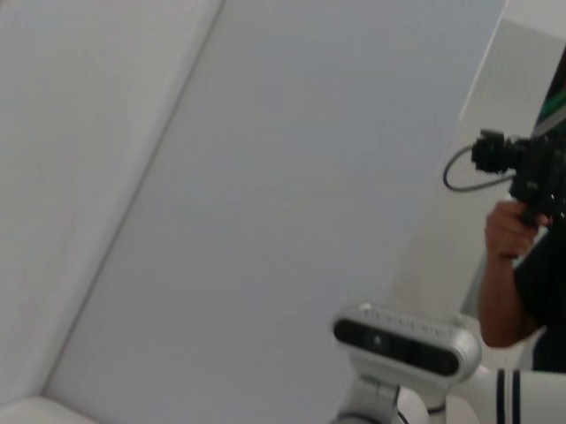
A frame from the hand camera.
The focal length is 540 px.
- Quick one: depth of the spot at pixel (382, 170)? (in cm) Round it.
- About 71 cm.
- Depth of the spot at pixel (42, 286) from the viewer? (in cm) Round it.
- 66 cm.
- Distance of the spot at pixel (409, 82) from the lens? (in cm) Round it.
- 71 cm from the camera.
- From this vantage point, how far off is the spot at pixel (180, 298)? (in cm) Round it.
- Close to 73 cm.
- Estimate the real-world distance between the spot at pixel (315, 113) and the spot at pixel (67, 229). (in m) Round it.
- About 0.35 m apart.
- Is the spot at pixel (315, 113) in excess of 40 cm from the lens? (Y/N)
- Y
